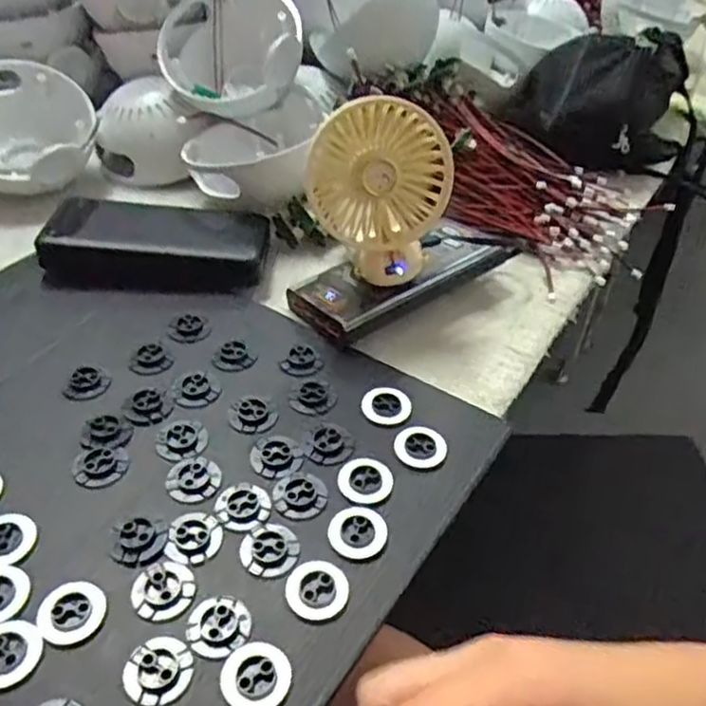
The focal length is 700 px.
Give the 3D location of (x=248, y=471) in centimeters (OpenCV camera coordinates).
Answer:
(-5.6, 6.3, 37.0)

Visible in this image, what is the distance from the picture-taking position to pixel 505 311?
1.632 feet

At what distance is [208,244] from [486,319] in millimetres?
199

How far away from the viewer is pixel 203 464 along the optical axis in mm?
371

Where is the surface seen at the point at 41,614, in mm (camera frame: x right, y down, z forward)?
(-137, 115, 305)

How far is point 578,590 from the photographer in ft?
2.859

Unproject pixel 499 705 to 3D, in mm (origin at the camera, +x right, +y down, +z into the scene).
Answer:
(44, 107, 211)

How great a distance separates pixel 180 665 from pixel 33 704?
0.191 feet

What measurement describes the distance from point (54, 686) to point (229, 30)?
1.606 ft

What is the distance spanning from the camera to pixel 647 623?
85.8 cm

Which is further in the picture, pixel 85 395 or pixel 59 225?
pixel 59 225

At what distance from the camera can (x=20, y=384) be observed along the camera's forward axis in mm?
403

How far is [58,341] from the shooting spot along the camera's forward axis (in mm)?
433

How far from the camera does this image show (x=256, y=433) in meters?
0.390

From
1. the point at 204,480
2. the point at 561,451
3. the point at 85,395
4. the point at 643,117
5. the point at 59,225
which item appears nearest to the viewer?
the point at 204,480

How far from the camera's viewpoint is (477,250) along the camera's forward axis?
0.483m

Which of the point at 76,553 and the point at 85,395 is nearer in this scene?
the point at 76,553

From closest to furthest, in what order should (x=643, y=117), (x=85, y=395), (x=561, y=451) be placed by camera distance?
(x=85, y=395)
(x=643, y=117)
(x=561, y=451)

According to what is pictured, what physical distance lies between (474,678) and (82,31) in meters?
0.605

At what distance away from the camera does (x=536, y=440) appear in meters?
1.030

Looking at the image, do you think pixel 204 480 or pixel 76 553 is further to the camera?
pixel 204 480

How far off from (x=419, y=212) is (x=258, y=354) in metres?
0.136

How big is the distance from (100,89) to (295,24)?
207mm
